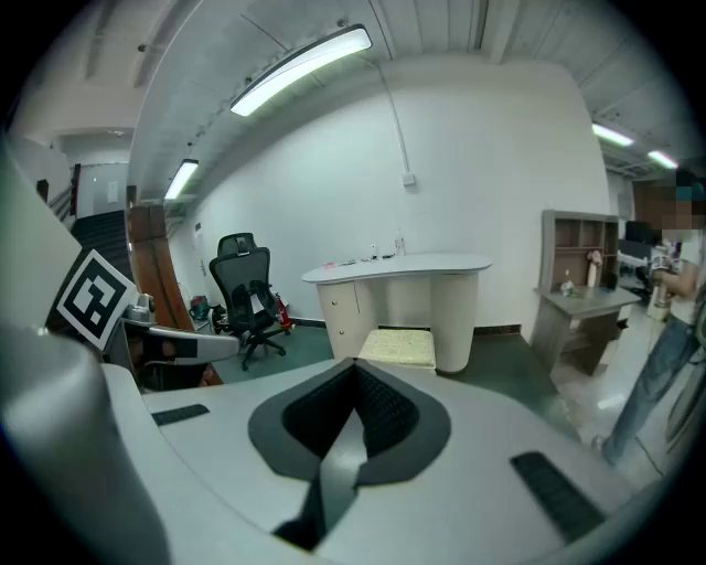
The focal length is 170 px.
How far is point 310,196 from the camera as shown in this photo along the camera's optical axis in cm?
147.1

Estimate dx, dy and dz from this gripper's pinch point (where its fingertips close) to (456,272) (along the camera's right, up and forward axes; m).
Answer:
(0.502, 0.083, 0.629)

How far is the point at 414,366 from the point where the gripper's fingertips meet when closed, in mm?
699

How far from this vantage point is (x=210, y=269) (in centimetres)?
101.2

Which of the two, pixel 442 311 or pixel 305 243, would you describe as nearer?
pixel 442 311

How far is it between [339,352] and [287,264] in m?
1.135

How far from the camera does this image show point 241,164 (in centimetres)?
169.8

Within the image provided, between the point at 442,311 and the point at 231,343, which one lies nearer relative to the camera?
the point at 231,343

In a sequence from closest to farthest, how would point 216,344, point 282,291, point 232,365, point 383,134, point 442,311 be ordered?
point 216,344
point 442,311
point 383,134
point 232,365
point 282,291

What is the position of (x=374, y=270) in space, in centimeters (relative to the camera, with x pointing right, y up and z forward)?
(11.8, 4.3, 95.8)

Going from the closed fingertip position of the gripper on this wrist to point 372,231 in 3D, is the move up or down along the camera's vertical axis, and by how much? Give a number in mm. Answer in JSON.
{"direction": "up", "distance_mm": 445}

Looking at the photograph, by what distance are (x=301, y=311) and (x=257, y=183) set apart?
1.630m

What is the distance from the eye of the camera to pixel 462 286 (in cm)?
79.7

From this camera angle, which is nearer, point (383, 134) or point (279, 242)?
point (383, 134)

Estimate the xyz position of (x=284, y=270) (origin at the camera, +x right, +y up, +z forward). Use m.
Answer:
(-0.806, 0.084, 1.829)

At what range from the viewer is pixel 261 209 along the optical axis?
172.7cm

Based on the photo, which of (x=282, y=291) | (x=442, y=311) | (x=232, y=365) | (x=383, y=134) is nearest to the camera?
(x=442, y=311)

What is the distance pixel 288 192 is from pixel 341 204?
637mm

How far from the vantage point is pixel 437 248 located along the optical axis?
120.4 cm

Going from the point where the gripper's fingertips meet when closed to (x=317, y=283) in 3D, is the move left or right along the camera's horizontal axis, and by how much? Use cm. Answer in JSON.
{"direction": "left", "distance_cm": 21.1}

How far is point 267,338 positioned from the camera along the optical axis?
5.280 feet

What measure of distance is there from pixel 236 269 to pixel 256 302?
12.77 inches

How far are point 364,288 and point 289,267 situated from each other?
108.7 cm

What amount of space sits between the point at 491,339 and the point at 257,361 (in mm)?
2175

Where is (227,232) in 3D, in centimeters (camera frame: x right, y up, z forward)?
(-187.8, 68.3, 208.6)

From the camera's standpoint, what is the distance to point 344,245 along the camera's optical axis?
147.6cm

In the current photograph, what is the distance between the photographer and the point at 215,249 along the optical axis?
2.330 meters
